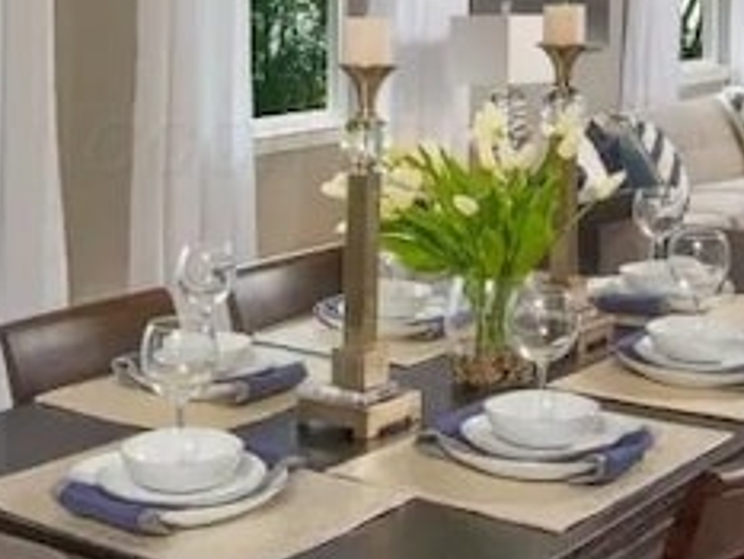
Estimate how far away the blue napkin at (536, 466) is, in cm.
212.1
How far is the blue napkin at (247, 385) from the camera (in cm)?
250.8
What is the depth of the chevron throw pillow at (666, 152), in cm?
639.1
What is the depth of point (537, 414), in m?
2.162
